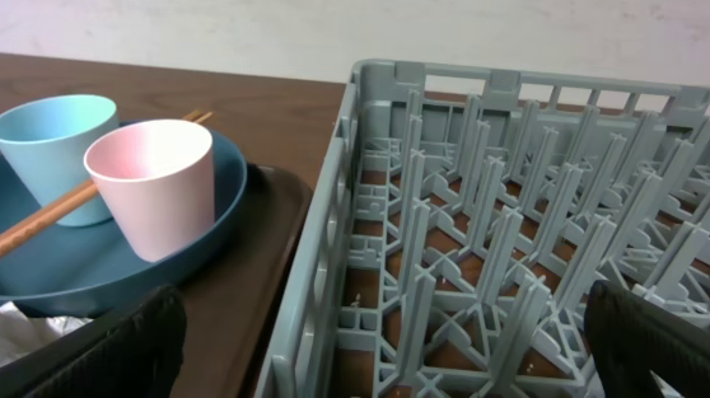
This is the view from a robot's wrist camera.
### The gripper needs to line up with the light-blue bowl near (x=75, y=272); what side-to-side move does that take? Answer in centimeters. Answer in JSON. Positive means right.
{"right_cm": -20.8}

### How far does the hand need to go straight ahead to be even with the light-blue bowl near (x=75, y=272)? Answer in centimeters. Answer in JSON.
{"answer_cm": 15.4}

